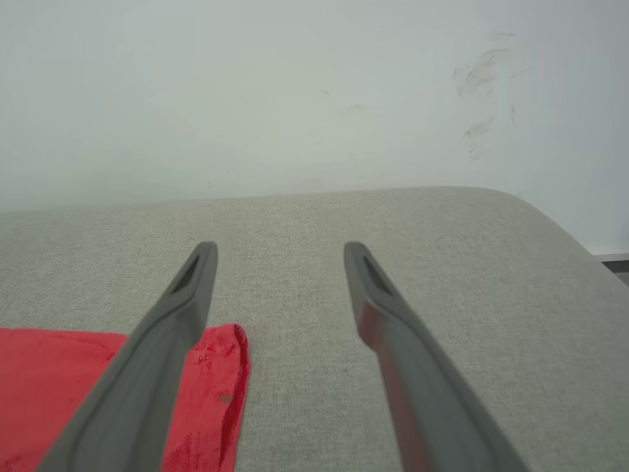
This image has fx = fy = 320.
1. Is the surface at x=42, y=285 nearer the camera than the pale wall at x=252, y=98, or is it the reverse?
surface at x=42, y=285
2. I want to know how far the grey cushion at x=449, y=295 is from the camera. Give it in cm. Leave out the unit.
28.3
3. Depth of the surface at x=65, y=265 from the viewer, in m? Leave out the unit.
0.304
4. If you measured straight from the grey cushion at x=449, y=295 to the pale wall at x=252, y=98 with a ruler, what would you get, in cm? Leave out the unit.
41.6
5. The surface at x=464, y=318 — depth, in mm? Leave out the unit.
265
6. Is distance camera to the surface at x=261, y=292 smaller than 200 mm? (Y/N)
N
